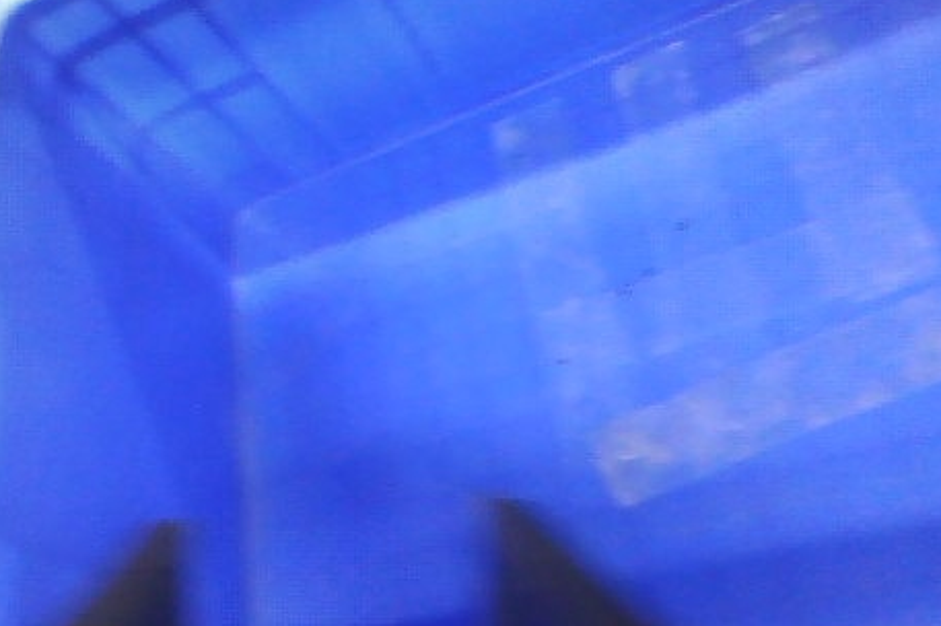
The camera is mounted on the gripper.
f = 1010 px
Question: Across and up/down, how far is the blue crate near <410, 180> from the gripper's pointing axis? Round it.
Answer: 4 cm to the right / 3 cm down

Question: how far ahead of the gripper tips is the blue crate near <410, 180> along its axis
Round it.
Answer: Around 34 cm

